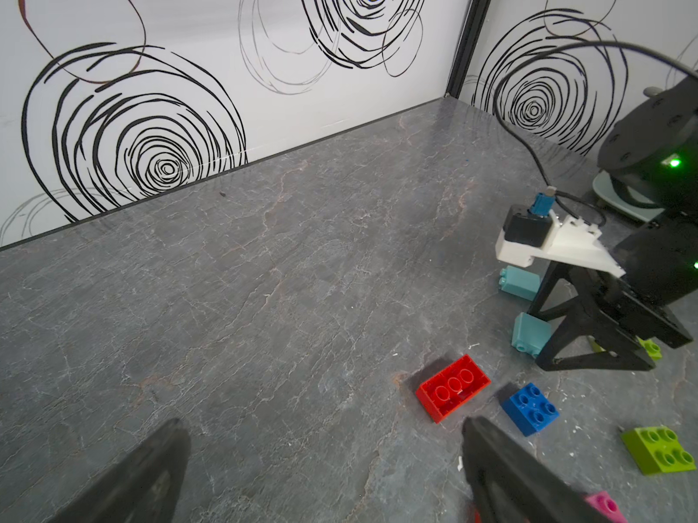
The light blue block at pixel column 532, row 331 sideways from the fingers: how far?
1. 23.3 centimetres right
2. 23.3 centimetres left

1.

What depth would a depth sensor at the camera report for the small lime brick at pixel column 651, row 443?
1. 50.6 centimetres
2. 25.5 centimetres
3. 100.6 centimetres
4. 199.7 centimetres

2.

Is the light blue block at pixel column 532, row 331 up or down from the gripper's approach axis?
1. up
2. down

2.

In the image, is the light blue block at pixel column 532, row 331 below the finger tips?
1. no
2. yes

1.

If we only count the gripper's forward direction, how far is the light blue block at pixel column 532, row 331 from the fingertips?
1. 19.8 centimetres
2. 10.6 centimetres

1.

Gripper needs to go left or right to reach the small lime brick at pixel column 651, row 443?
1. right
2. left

1.

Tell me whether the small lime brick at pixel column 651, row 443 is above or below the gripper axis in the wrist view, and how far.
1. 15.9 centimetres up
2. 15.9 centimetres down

2.

